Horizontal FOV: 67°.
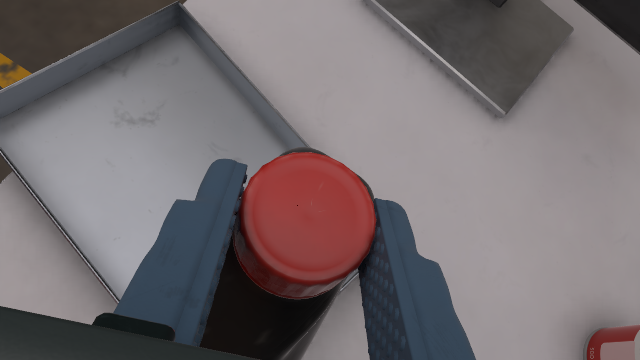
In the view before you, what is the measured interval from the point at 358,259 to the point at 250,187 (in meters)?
0.035

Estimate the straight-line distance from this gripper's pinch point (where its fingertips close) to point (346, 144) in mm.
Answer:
334

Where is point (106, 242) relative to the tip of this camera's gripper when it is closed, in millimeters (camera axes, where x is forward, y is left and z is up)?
(242, 168, -42)

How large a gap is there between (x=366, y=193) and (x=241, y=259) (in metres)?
0.041

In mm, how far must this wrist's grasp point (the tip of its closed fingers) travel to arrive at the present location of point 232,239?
27

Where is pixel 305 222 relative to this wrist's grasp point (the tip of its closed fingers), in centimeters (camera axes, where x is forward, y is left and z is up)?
(-2.1, -0.1, -0.3)

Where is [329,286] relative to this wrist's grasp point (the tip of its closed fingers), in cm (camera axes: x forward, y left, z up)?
(-1.5, -0.8, -2.1)

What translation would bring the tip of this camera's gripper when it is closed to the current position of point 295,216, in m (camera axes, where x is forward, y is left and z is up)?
(-0.021, 0.002, -0.001)

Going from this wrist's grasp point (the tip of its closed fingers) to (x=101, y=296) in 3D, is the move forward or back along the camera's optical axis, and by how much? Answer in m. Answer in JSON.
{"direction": "forward", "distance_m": 0.230}

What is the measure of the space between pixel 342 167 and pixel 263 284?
0.041 metres

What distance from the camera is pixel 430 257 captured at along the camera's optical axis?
45.9 centimetres

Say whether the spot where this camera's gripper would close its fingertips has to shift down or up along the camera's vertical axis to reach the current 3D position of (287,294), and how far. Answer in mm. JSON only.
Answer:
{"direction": "down", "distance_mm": 25}

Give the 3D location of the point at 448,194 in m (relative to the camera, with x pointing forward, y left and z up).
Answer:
(0.488, -0.129, -0.015)

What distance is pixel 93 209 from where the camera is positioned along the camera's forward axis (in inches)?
15.81

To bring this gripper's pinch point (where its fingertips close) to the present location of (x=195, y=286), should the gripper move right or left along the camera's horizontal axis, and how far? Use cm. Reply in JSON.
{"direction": "left", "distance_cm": 1.9}

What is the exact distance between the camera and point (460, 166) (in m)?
0.503

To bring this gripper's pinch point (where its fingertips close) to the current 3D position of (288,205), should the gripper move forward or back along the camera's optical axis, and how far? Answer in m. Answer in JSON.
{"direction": "back", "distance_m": 0.020}

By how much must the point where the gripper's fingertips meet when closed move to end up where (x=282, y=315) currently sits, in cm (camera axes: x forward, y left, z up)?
(0.5, 0.7, -3.5)

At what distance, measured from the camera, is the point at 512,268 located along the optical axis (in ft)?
1.556

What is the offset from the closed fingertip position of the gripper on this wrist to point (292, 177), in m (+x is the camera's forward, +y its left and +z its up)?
(-0.017, 0.003, 0.009)
